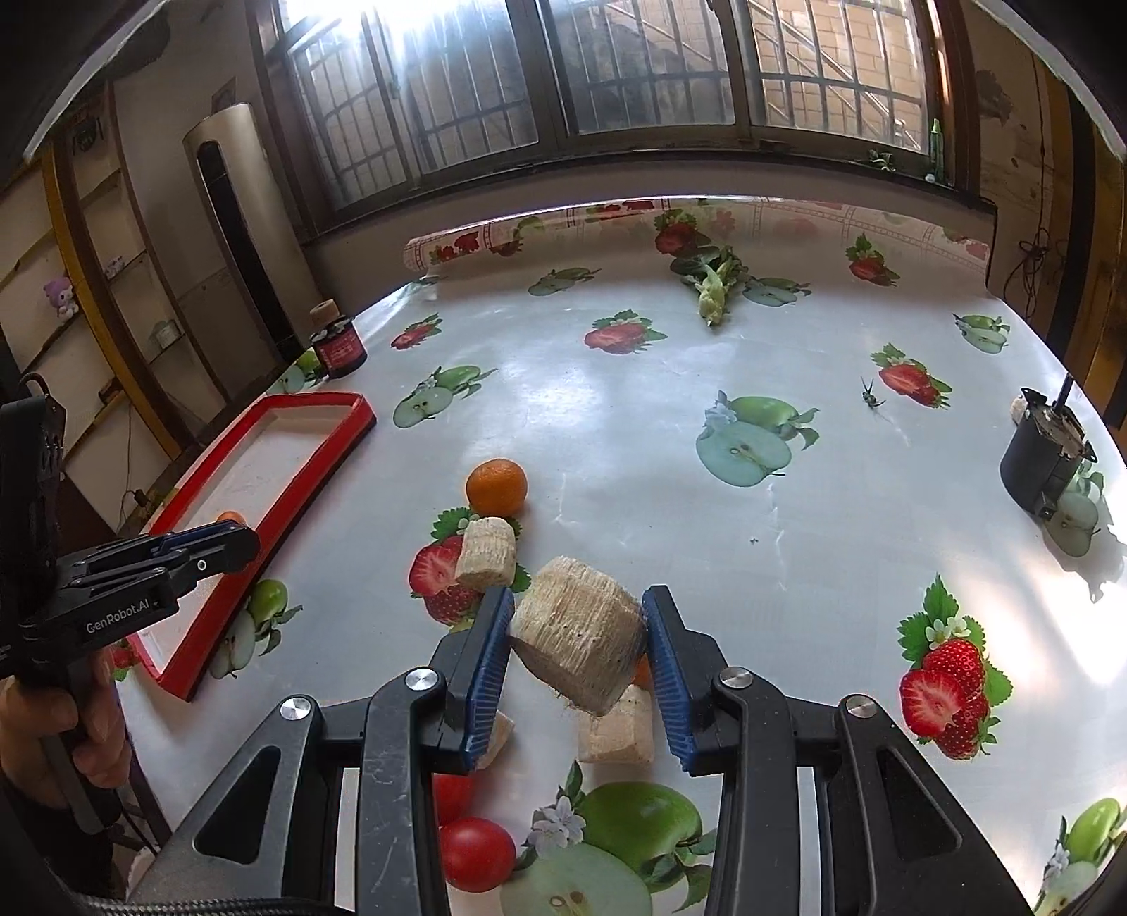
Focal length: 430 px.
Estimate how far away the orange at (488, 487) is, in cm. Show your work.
True span ≈ 3.5 cm
Opposite edges: (465, 487), (527, 487)
Span in pixels = 527 - 465 = 62 px
Distance from the camera = focal length · true span / span in pixels = 430 · 3.5 / 62 = 24.3 cm
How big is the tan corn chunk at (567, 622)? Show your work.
True span ≈ 3.5 cm
Opposite edges: (525, 592), (634, 671)
Span in pixels = √((634 - 525)² + (671 - 592)²) = 135 px
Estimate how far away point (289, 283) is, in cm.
151.1
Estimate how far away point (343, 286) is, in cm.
177.5
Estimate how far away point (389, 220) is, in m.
1.447
